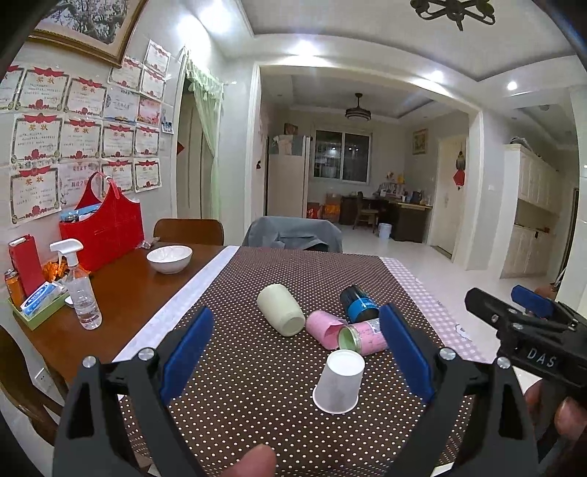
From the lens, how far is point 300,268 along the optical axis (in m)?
0.788

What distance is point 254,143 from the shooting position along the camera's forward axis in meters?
2.460

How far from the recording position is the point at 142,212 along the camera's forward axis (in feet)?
3.843

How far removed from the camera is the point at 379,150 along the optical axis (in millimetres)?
4736

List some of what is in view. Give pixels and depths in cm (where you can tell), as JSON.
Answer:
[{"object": "dotted tablecloth", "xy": [256, 367], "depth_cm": 35.8}, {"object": "spray bottle", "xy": [81, 289]}, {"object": "white bowl", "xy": [169, 258]}, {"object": "white paper cup", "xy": [339, 382], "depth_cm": 25.5}, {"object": "table", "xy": [124, 293], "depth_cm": 52.0}]

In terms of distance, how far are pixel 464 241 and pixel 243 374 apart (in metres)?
3.505

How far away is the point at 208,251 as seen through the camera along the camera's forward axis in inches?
35.62

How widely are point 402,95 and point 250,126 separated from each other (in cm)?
273.5

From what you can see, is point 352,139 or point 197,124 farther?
point 352,139

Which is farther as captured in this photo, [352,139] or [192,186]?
[352,139]

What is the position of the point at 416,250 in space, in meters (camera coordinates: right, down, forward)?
(2.046, 0.080, 3.433)

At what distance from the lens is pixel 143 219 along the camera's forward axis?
3.936 ft

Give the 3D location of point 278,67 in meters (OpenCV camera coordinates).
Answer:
(-0.205, -2.129, 2.074)

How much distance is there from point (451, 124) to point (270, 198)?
3.625m

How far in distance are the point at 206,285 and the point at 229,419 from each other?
441mm

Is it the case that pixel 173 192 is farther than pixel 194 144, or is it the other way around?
pixel 194 144

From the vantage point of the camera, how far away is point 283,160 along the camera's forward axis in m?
3.848

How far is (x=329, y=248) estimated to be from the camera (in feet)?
3.831
